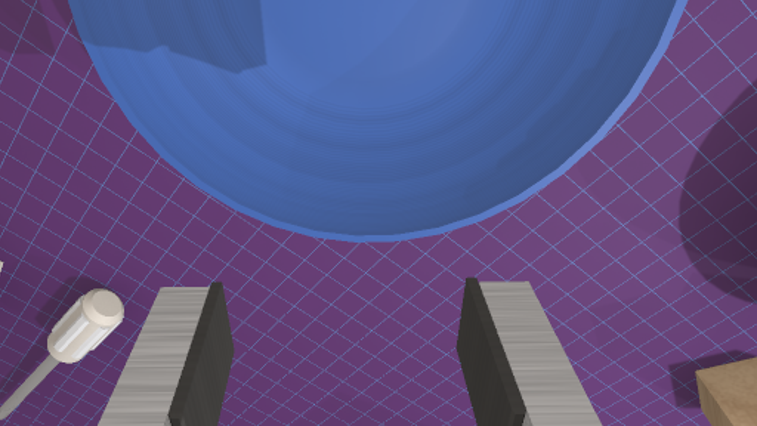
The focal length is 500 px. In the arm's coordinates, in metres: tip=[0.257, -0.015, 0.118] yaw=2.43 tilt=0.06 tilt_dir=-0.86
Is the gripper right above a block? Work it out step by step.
Block: at (756, 420)
Spot straight below the gripper: (356, 136)
Gap right in the image ~ 0.185 m
Gap up in the image ~ -0.131 m
Image right, in the arm's axes = (cos(yaw), sin(yaw)) = (cos(2.43), sin(2.43)) = (-0.757, 0.653)
Image up, in the arm's axes = (-sin(yaw), cos(yaw)) = (-0.653, -0.757)
Move = gap right * image right + gap up * image up = 0.185 * (-0.757, 0.653) + (-0.131) * (-0.653, -0.757) = (-0.055, 0.220) m
Goal = tip + move = (0.257, -0.015) + (-0.055, 0.220) = (0.202, 0.205) m
Distance to move = sqrt((-0.055)**2 + 0.220**2) = 0.227 m
Lined up (within 0.02 m)? 0.227 >= 0.02, so no
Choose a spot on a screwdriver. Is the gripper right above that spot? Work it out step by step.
Screwdriver: at (73, 339)
Spot straight below the gripper: (356, 136)
Gap right in the image ~ -0.140 m
Gap up in the image ~ -0.104 m
Image right, in the arm's axes = (cos(yaw), sin(yaw)) = (cos(2.43), sin(2.43)) = (-0.757, 0.653)
Image up, in the arm's axes = (-sin(yaw), cos(yaw)) = (-0.653, -0.757)
Move = gap right * image right + gap up * image up = -0.140 * (-0.757, 0.653) + (-0.104) * (-0.653, -0.757) = (0.174, -0.013) m
Goal = tip + move = (0.257, -0.015) + (0.174, -0.013) = (0.431, -0.028) m
Distance to move = sqrt(0.174**2 + (-0.013)**2) = 0.174 m
Lined up (within 0.02 m)? 0.174 >= 0.02, so no
